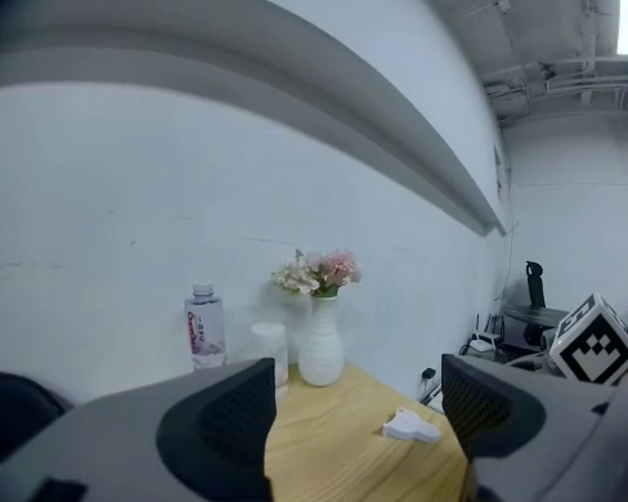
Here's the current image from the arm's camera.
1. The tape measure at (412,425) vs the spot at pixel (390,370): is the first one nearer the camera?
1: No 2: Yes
2: Yes
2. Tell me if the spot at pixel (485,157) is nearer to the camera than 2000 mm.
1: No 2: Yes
2: Yes
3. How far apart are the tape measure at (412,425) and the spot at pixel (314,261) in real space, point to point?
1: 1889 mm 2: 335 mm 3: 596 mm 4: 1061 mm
2: 335 mm
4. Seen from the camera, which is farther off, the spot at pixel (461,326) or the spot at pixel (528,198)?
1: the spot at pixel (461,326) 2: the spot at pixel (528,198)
2: the spot at pixel (528,198)
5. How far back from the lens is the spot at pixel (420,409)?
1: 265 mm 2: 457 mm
1: 265 mm
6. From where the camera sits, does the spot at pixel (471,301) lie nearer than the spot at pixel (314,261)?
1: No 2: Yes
1: No
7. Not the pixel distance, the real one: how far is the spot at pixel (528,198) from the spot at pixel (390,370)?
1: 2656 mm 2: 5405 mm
1: 2656 mm
